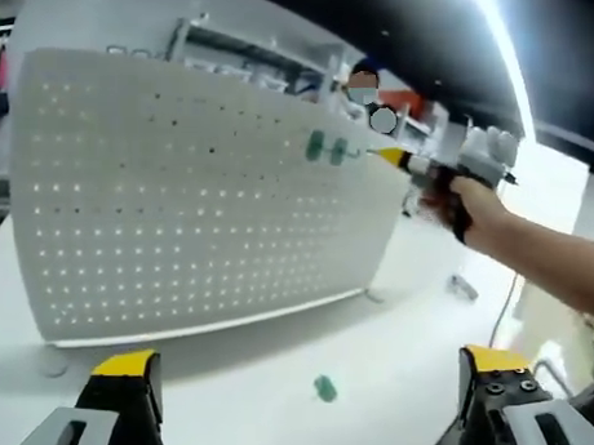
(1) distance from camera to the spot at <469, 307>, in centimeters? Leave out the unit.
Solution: 70.6
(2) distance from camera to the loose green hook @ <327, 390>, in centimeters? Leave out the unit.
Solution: 34.1
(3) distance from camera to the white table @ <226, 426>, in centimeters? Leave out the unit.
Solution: 25.5
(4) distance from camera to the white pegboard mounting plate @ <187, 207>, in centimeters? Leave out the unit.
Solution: 31.3
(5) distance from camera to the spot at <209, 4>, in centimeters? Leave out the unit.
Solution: 201.0
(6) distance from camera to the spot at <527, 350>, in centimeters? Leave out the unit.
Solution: 50.3
